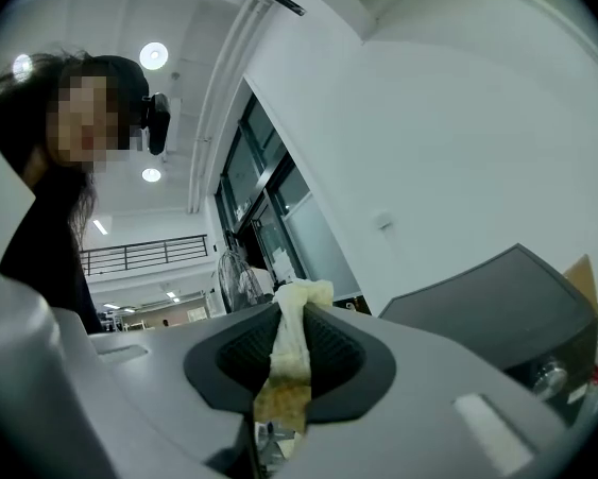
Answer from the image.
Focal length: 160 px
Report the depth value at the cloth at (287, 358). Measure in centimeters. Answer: 9.5 centimeters
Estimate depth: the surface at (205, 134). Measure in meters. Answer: 3.002 meters
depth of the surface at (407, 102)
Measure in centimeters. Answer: 65.1 centimeters
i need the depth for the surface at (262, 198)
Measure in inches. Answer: 99.3 inches
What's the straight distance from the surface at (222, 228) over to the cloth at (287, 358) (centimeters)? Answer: 479.8 centimeters
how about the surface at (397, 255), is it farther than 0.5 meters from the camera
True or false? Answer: True
